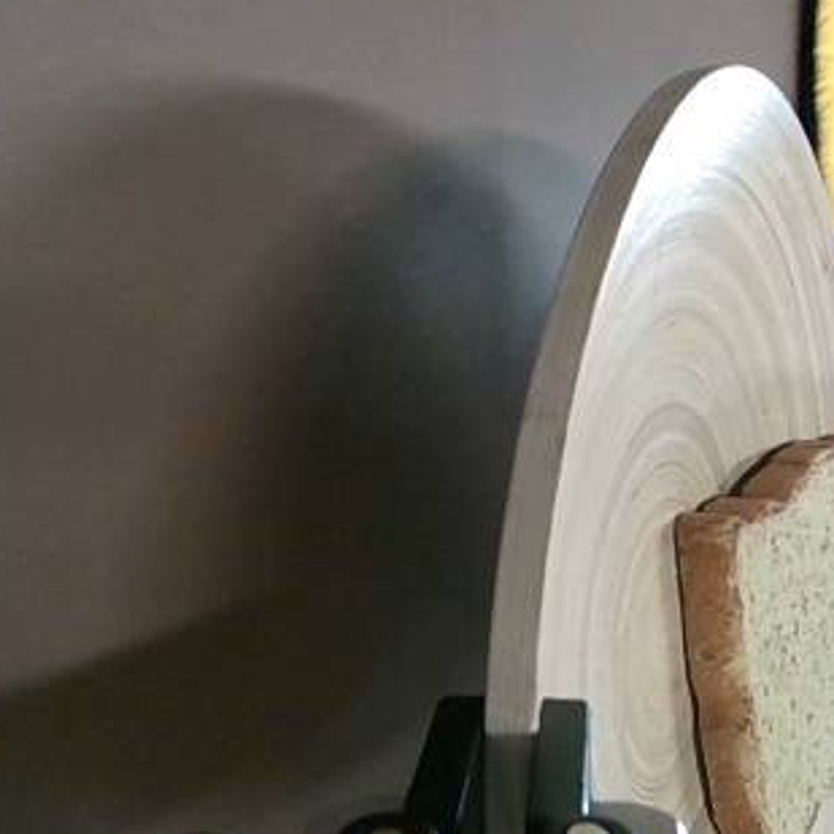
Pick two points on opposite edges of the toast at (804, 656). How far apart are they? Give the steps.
Real size ≈ 11.7 cm
Edge pixels: (787, 444), (818, 813)
Size in pixels = sqrt((818 - 787)^2 + (813 - 444)^2) = 370 px
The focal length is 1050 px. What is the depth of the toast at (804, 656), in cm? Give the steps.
Distance from the camera = focal length * real size / size in pixels = 1050 * 11.7 / 370 = 33.2 cm
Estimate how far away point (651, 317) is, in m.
0.257
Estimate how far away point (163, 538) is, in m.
0.214
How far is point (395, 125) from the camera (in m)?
0.278
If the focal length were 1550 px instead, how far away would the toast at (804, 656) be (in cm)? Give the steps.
Distance from the camera = focal length * real size / size in pixels = 1550 * 11.7 / 370 = 49.0 cm
